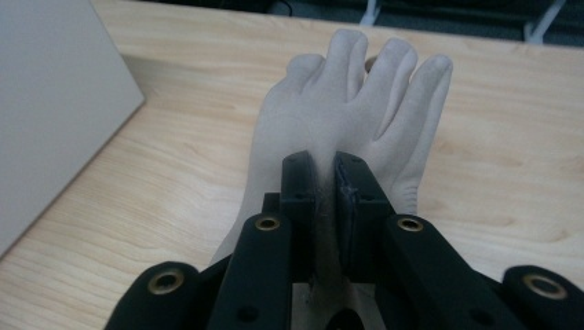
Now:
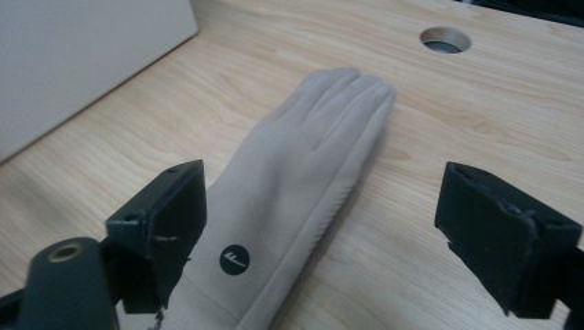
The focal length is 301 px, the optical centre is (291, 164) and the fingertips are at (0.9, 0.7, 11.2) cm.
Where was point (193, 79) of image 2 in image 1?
[156, 155]
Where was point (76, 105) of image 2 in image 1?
[27, 219]
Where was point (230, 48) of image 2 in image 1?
[185, 113]
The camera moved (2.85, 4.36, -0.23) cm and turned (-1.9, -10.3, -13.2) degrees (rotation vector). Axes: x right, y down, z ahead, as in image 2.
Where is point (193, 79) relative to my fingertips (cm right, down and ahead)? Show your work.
Match in image 1: (156, 155)
Lens distortion: small
Without the rotation = (156, 155) rotated by (1.9, 10.3, 13.2) degrees = (222, 123)
Shift in y = 123 − 79 = 44 px
Pixels from centre = 123 − 164 = -41 px
Depth = (focal length × move down − pixels from centre × move ahead) ÷ shift = (301 × 4.36 − (-41) × (-0.23)) ÷ 44 = (1312.36 − 9.43) ÷ 44 = 1302.93 ÷ 44 = 29.6 cm
Right of the camera ≈ -9.7 cm
Down from the camera ≈ -8.5 cm
From the fingertips = (right, down, depth) − fingertips = (-9.7, -8.5, 29.6) − (0.9, 0.7, 11.2) = (-10.6, -9.2, 18.4) cm
Between the fingers? no
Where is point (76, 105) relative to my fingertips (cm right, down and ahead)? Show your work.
Match in image 1: (27, 219)
Lens distortion: small
Without the rotation = (27, 219) rotated by (1.9, 10.3, 13.2) degrees = (107, 155)
Shift in y = 155 − 105 = 50 px
Pixels from centre = 155 − 164 = -9 px
Depth = (focal length × move down − pixels from centre × move ahead) ÷ shift = (301 × 4.36 − (-9) × (-0.23)) ÷ 50 = (1312.36 − 2.07) ÷ 50 = 1310.29 ÷ 50 = 26.2 cm
Right of the camera ≈ -19.0 cm
Down from the camera ≈ -5.3 cm
From the fingertips = (right, down, depth) − fingertips = (-19.0, -5.3, 26.2) − (0.9, 0.7, 11.2) = (-19.9, -6.0, 15.0) cm
Between the fingers? no
